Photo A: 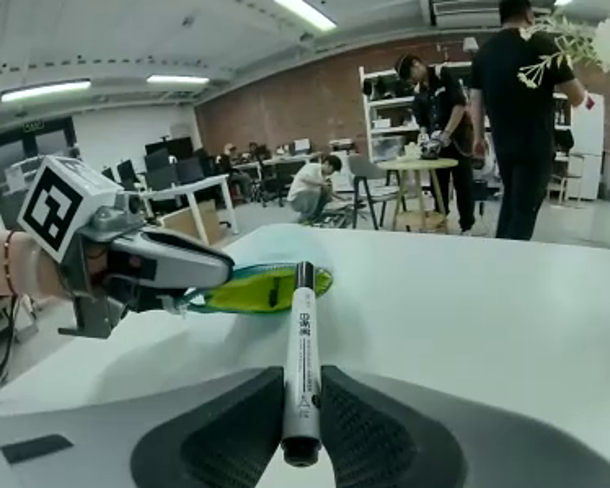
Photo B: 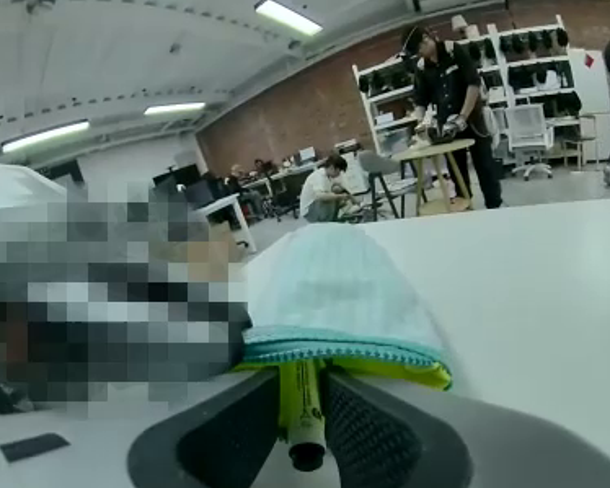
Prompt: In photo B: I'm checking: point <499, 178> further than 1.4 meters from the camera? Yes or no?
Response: yes

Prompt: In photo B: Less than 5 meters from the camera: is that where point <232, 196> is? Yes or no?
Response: yes

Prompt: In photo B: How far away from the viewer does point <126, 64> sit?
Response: Roughly 2.32 meters.

